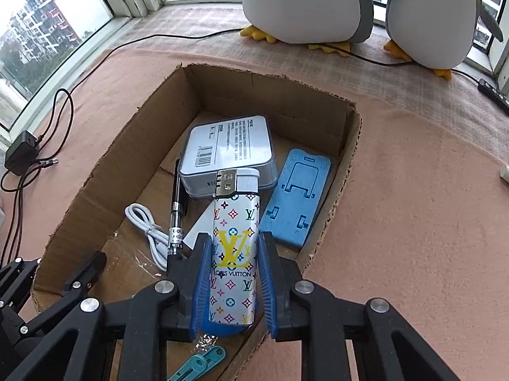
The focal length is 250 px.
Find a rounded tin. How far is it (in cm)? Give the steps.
Pixel: (228, 154)
Edge pixels: (179, 165), (273, 150)
Apparent size = √((273 − 179)² + (165 − 150)²) = 95 px
Actual size ≈ 7.0 cm
Depth = focal length × actual size / apparent size = 250 × 7.0 / 95 = 18.4 cm
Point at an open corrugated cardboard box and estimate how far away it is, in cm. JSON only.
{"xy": [148, 122], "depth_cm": 21.0}
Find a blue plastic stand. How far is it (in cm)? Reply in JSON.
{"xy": [295, 198], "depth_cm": 18.6}
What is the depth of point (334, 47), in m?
0.261
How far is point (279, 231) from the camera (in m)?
0.177
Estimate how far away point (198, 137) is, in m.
0.203
